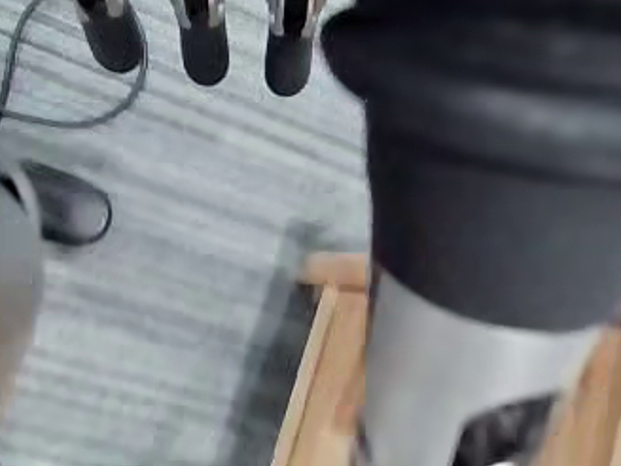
<question>Is the surface at (491, 429) nearer than 6 in to the camera or not?</question>
<answer>Yes.</answer>
<question>Tell me the distance from the camera to the surface at (491, 304).</question>
<answer>Roughly 2.6 in.</answer>
<question>The surface at (451, 357) vs the surface at (152, 268), which is nearer the lens?</question>
<answer>The surface at (451, 357).</answer>
<question>Give me the range from the camera to the surface at (108, 300).</question>
<answer>Roughly 22.1 in.</answer>
<question>Guess how far the surface at (222, 319) is from the lens.</question>
<answer>Roughly 23.8 in.</answer>
<question>How far is the surface at (451, 357) to the surface at (491, 304)?</question>
<answer>Roughly 0.4 in.</answer>
<question>Guess how far the surface at (317, 338) is from the lens.</question>
<answer>Roughly 21.6 in.</answer>
